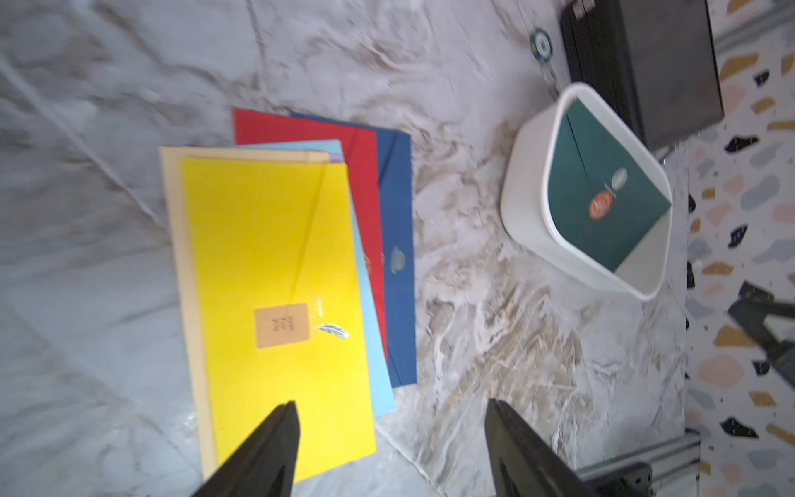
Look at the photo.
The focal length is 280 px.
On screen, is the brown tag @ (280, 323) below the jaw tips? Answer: no
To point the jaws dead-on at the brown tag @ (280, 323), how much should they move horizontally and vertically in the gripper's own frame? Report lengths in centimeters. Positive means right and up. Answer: (-8.2, -4.4)
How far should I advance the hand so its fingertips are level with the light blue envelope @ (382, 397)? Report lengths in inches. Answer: 4.0
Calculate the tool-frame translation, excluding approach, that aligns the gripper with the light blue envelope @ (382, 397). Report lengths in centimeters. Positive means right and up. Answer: (-0.9, -12.3)
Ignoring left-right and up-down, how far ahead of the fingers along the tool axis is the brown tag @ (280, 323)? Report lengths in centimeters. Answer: 9.8
